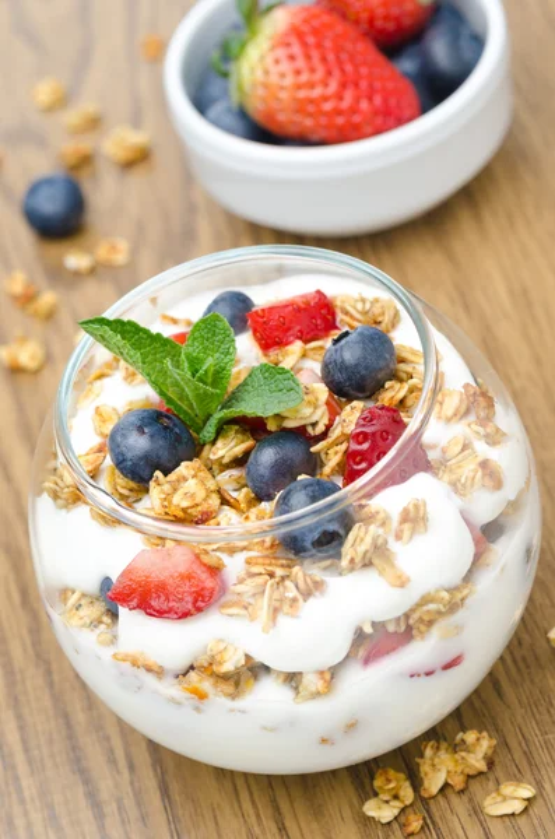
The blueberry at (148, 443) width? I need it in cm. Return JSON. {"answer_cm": 1.5}
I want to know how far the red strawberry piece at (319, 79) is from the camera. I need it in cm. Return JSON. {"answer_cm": 45.7}
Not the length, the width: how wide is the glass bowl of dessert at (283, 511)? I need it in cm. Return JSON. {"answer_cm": 9.4}
